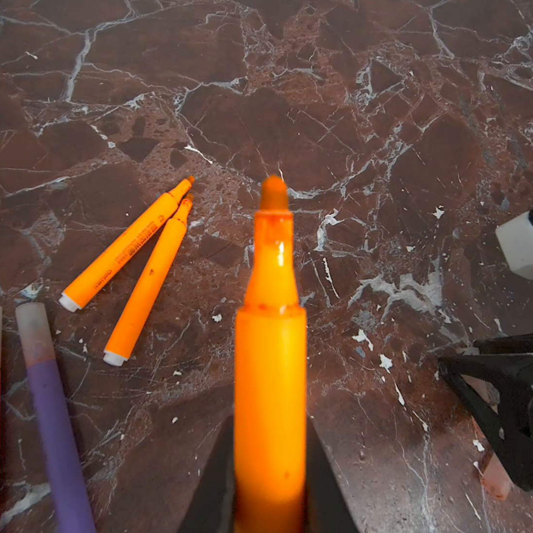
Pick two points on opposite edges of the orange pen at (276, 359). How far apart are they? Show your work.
Real size ≈ 1.5 cm
Edges: (234, 359), (305, 360)
Size in the image = √((305 − 234)² + (360 − 359)²) = 71 px
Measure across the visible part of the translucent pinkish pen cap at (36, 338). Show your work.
Real size ≈ 3.5 cm
Edges: (28, 302), (41, 361)
Size in the image = √((41 − 28)² + (361 − 302)²) = 60 px
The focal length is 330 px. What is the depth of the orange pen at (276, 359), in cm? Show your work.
Distance from the camera = focal length × real size ÷ size in the image = 330 × 1.5 ÷ 71 = 7.0 cm
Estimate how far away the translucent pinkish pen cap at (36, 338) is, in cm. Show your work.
Distance from the camera = focal length × real size ÷ size in the image = 330 × 3.5 ÷ 60 = 19.2 cm
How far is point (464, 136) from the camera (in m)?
0.35
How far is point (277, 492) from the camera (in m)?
0.07
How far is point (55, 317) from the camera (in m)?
0.21
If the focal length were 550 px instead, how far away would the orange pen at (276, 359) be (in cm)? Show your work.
Distance from the camera = focal length × real size ÷ size in the image = 550 × 1.5 ÷ 71 = 11.6 cm
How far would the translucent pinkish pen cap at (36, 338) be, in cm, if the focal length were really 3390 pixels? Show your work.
Distance from the camera = focal length × real size ÷ size in the image = 3390 × 3.5 ÷ 60 = 197.8 cm
